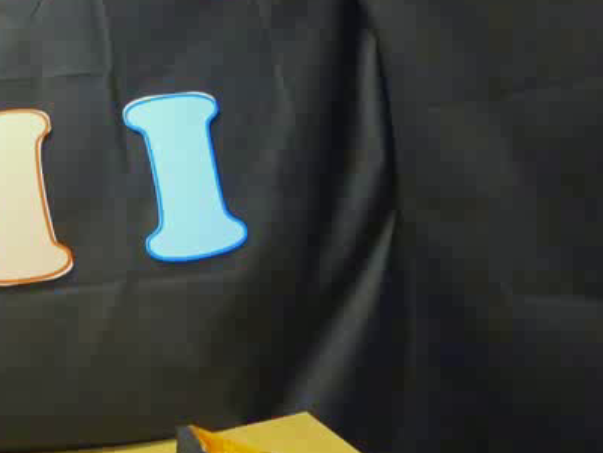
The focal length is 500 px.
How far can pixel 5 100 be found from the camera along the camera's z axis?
64.3 cm

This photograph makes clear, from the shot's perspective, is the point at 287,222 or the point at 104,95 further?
the point at 287,222

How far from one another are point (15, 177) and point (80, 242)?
0.155m

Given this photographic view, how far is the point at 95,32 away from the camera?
0.731 metres

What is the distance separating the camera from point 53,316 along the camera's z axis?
646 millimetres

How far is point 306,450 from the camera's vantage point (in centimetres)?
72.4

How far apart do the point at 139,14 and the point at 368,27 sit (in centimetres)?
50.0

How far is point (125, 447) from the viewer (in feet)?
2.345

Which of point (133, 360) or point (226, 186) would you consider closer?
point (133, 360)

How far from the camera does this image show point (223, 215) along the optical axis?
79.6 cm

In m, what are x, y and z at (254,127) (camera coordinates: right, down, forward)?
(-0.077, -0.195, 0.843)

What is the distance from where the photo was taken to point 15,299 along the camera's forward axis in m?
0.617

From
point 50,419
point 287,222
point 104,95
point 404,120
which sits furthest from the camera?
point 404,120

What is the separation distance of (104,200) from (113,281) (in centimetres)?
14.7

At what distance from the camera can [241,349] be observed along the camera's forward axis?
810mm

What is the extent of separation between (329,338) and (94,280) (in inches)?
18.21

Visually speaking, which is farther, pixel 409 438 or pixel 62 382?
pixel 409 438

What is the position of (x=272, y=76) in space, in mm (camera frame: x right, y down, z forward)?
(-36, -310, 873)

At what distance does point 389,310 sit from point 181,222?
0.473m

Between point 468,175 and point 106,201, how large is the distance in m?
0.648

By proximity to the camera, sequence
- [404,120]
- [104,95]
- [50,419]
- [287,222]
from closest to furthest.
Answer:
1. [50,419]
2. [104,95]
3. [287,222]
4. [404,120]

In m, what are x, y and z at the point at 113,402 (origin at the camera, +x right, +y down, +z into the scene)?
(-0.280, 0.329, 0.698)

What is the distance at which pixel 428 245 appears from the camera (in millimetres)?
927
